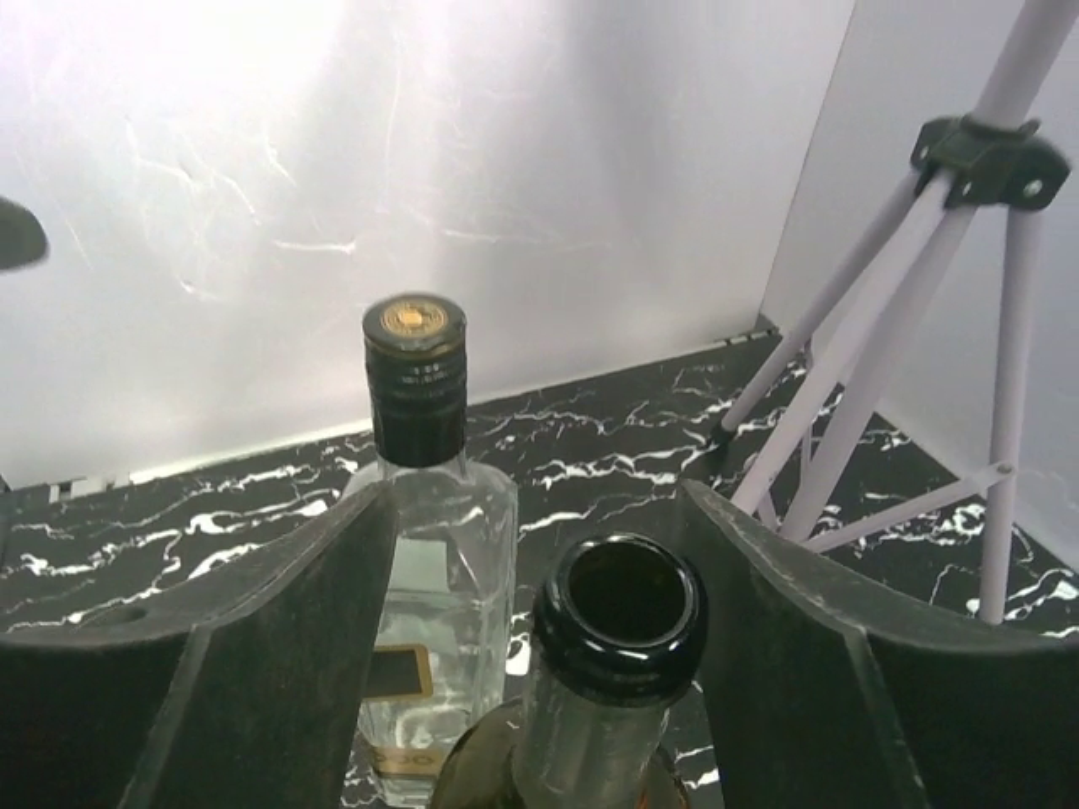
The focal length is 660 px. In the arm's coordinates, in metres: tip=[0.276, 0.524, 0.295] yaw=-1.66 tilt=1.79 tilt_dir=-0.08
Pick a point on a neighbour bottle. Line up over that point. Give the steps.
Neighbour bottle: at (435, 678)
Going straight down, the gripper lands: below the image
Offset right in the image: about -0.030 m
Offset up in the image: about 0.031 m
Image right, in the arm's axes = (cos(yaw), sin(yaw)) = (cos(-1.66), sin(-1.66)) = (-0.089, -0.996)
Image up, in the arm's axes = (-sin(yaw), cos(yaw)) = (0.996, -0.089)
Move = offset right * image right + offset up * image up = -0.030 * (-0.089, -0.996) + 0.031 * (0.996, -0.089) = (0.034, 0.027) m
Goal = tip + move = (0.276, 0.524) + (0.034, 0.027) = (0.310, 0.551) m
Length of the move = sqrt(0.034^2 + 0.027^2) = 0.043 m
Lined up before moving (within 0.02 m)? 0.043 >= 0.02, so no
